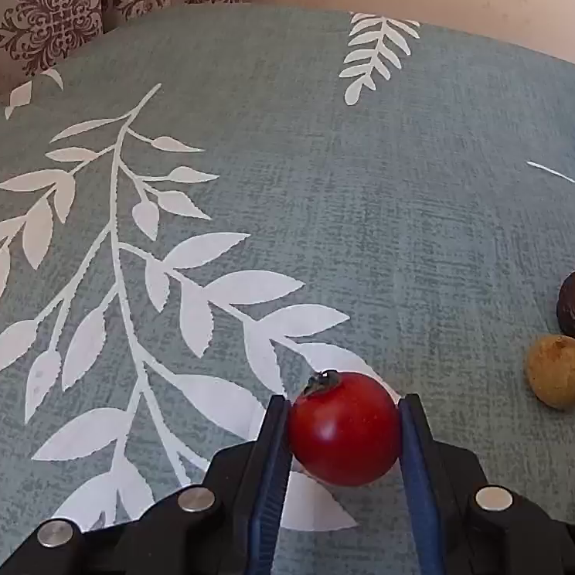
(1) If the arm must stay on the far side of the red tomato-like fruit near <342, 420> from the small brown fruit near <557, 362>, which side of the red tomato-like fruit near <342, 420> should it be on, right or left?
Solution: left
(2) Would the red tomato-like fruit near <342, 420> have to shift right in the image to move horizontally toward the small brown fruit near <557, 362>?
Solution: yes
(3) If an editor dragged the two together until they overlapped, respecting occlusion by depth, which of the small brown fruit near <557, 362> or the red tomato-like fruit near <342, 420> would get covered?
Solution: the small brown fruit
